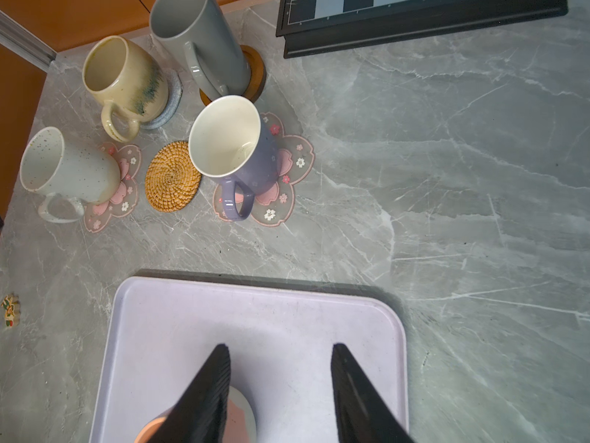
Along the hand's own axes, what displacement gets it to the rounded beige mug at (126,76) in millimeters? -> 212mm left / 95mm up / 314mm forward
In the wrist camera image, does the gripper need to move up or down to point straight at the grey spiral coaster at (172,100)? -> up
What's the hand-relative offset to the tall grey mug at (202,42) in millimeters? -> 90mm left / 126mm up / 268mm forward
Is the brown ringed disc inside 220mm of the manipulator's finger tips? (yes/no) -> no
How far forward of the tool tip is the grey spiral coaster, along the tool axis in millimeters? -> 390mm
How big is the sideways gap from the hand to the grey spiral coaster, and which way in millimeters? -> 186mm left
